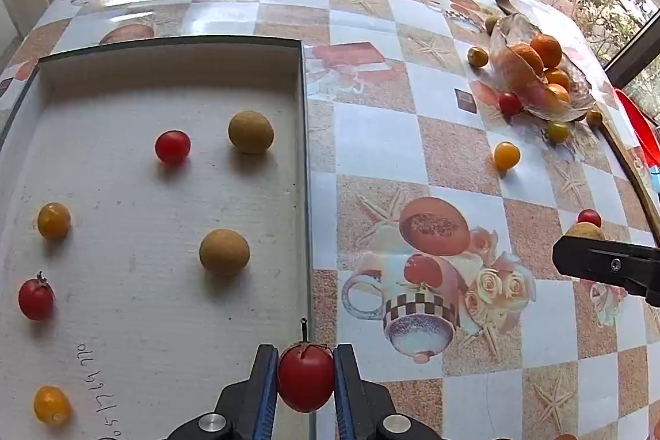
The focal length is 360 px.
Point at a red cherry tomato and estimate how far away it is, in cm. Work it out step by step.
Pixel: (304, 378)
Edges: (278, 365), (334, 365)
Span in pixels = 334 - 278 = 56 px
Physical span: about 1.8 cm
Depth = focal length * physical span / span in pixels = 360 * 1.8 / 56 = 11.6 cm
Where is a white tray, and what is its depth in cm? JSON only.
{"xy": [130, 90], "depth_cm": 21.5}
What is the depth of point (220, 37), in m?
0.202
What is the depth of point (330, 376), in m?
0.112
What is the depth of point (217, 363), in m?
0.174
